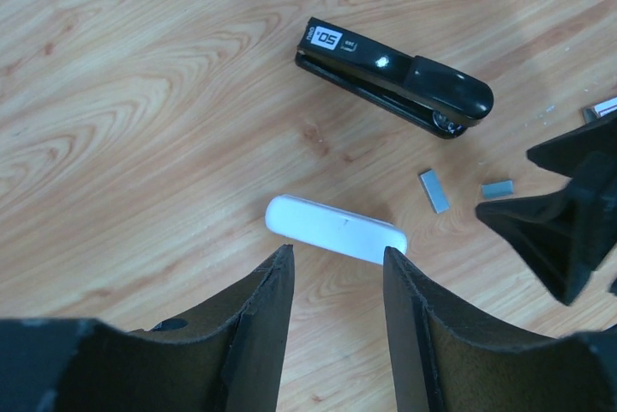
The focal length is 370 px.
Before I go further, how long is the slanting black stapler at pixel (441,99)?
13.9 cm
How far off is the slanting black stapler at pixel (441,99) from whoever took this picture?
25.3 cm
